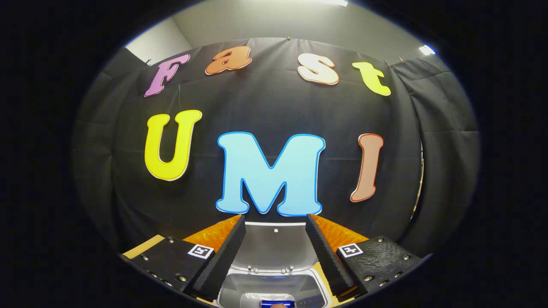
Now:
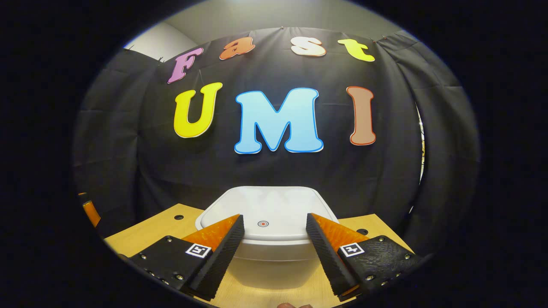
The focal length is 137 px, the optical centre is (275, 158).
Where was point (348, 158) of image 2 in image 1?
[344, 214]
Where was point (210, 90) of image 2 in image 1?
[186, 119]
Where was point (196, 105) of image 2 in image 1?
[169, 138]
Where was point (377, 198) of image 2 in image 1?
hidden
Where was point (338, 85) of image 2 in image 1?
[348, 130]
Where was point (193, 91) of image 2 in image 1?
[167, 117]
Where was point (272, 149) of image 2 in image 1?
[262, 211]
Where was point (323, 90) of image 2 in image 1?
[331, 138]
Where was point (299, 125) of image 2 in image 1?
[297, 186]
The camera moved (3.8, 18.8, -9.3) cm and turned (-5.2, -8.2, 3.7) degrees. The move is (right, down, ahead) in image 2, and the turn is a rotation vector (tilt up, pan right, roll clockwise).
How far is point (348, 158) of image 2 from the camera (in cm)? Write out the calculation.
Same point in image 1: (344, 214)
Lens distortion: too large to triangulate
Depth by eye ≈ 50.9 cm
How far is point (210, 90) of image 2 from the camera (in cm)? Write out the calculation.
Same point in image 1: (186, 119)
Lens distortion: too large to triangulate
Depth by eye ≈ 52.0 cm
